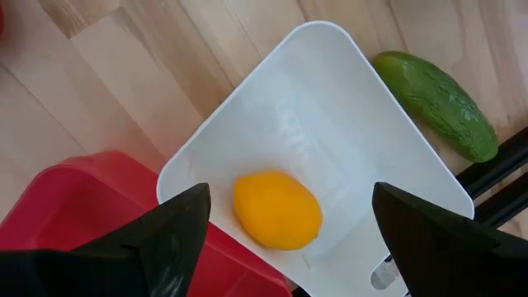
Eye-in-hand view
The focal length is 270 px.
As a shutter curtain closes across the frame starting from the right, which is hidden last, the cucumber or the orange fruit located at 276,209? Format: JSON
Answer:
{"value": "the orange fruit"}
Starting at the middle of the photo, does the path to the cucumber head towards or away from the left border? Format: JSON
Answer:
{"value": "away from"}
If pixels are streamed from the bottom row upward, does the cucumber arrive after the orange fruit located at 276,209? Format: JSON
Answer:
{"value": "yes"}
